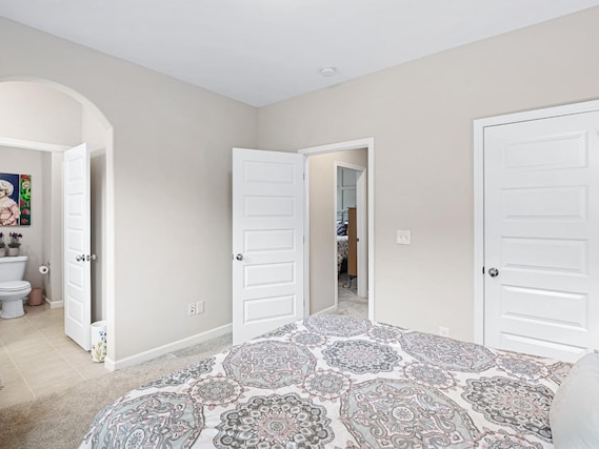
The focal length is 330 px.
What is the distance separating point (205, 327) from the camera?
3500 millimetres

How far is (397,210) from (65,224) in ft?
11.4

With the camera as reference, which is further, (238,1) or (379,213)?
(379,213)

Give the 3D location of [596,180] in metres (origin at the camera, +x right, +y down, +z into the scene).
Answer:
(1.87, -0.28, 2.13)

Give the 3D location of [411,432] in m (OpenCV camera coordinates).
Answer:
(0.33, 0.62, 0.98)

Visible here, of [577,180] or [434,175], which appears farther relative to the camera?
[434,175]

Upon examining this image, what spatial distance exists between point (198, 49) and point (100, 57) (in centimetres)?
81

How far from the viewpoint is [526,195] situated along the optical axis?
2370 mm

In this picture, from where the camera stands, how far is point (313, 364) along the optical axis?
1.43 metres

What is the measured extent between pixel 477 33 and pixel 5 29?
3281 millimetres

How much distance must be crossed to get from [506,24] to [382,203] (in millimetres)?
1560

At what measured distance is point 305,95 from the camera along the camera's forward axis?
3598 millimetres

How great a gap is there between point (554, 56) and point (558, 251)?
1320mm

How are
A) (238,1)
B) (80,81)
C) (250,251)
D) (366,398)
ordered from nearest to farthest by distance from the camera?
(366,398) < (238,1) < (80,81) < (250,251)

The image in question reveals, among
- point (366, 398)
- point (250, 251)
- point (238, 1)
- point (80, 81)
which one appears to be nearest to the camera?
point (366, 398)

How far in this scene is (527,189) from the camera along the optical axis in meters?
2.37

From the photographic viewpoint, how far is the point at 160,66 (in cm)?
293

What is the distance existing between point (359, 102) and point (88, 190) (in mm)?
2725

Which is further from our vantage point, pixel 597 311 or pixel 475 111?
pixel 475 111

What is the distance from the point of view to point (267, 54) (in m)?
2.73

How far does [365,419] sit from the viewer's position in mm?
1048

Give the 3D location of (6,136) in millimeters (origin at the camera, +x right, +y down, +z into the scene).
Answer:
(-2866, -866, 3153)

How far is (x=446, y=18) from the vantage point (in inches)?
89.3
